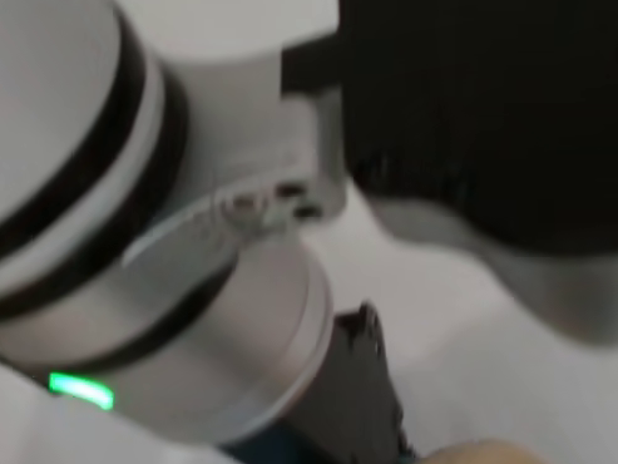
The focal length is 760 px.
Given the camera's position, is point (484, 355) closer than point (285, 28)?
Yes

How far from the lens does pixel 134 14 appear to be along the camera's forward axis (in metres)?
0.608

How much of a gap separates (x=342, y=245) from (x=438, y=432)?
125 millimetres

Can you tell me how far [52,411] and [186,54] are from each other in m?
0.280

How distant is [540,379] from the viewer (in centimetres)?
38.0

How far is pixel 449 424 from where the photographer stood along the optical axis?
37.5 centimetres

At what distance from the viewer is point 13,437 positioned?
41.3cm

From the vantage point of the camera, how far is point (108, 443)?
0.400 metres

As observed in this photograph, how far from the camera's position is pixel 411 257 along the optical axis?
433 mm

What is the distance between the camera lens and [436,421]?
37.6 cm

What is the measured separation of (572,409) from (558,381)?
15mm

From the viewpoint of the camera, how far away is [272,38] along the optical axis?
56.5cm

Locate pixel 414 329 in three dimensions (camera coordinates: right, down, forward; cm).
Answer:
(5.7, 5.2, 40.8)

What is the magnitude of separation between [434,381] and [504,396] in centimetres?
3.5

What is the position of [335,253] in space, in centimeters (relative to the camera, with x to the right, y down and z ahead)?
(1.5, 1.3, 44.4)

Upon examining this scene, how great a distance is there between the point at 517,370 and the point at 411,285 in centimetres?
7.4

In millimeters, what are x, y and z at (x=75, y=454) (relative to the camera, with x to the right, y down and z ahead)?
(-121, 116, 400)

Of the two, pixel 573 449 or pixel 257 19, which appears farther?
pixel 257 19

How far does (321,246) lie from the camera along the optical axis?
449 millimetres

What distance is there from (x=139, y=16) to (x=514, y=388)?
16.11 inches

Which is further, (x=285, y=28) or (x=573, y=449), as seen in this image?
(x=285, y=28)
